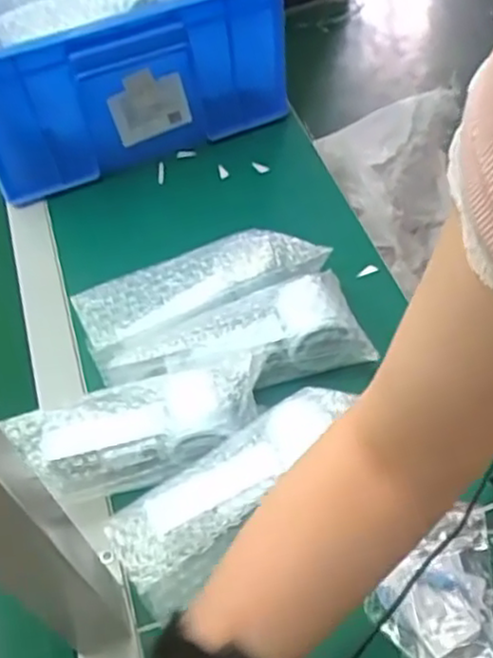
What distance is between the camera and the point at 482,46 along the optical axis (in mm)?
2419

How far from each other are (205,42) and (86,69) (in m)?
0.12

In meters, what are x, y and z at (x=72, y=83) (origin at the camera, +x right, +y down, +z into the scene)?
(-0.164, -0.232, 0.706)

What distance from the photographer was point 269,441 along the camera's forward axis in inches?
19.87

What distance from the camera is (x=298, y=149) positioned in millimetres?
796

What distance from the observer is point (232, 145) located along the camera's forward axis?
82.5 cm

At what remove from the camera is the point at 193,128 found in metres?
0.80

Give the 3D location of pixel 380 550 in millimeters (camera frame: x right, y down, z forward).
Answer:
(64, 106, 332)

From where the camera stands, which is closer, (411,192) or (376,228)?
(376,228)

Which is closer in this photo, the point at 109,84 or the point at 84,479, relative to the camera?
the point at 84,479

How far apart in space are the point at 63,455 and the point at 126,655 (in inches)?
5.92

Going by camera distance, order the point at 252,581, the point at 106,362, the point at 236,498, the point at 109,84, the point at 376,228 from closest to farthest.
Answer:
the point at 252,581
the point at 236,498
the point at 106,362
the point at 109,84
the point at 376,228

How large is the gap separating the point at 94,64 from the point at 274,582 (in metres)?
0.55

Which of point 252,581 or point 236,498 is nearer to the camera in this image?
point 252,581

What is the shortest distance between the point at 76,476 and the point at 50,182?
0.38 metres

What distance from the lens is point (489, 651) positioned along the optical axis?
1.393 ft

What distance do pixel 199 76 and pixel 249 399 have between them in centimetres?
39.8

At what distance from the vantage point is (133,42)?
69.4 centimetres

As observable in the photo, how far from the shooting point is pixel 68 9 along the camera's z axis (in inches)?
29.90

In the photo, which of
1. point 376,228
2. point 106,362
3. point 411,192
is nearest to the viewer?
point 106,362

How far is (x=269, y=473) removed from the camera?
50.2 cm

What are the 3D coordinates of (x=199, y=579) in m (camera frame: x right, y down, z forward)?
(-0.031, 0.165, 0.459)
